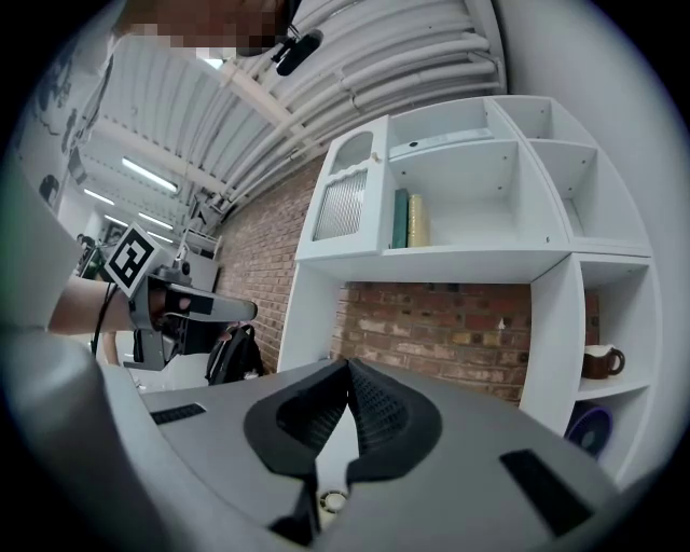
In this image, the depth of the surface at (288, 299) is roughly 107 cm.
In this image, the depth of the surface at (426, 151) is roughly 39 cm.
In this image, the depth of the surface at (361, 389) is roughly 9 cm.
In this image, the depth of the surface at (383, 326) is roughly 67 cm.
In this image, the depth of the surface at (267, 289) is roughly 124 cm.
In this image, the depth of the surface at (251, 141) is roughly 168 cm.
